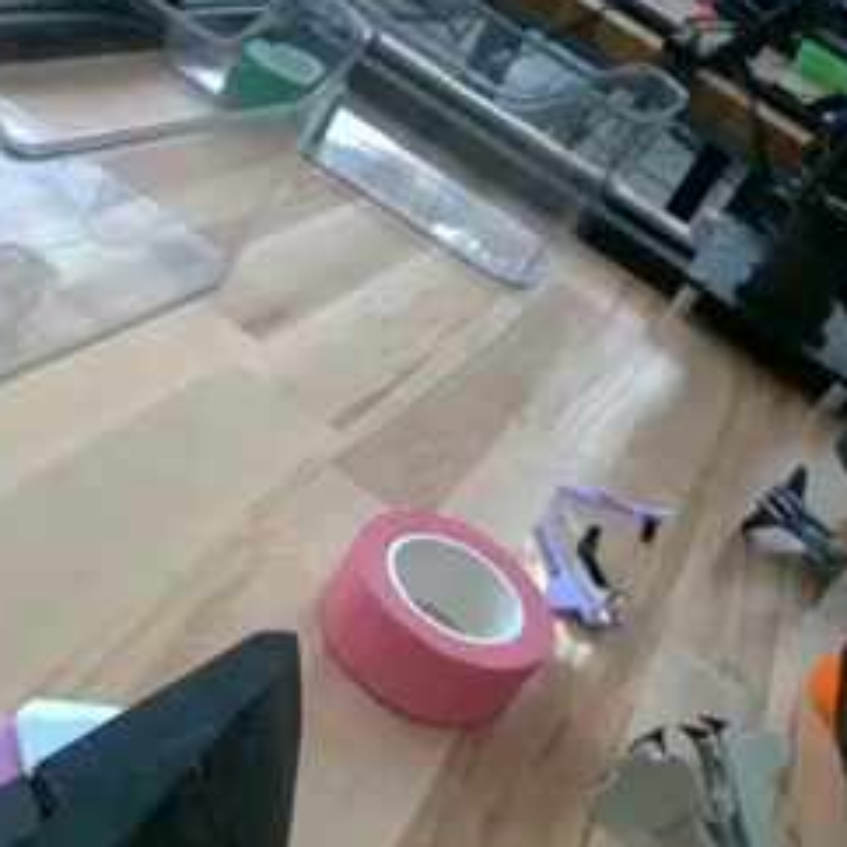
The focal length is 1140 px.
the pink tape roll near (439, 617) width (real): 6.1 centimetres.
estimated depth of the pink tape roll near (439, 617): 32.7 centimetres.
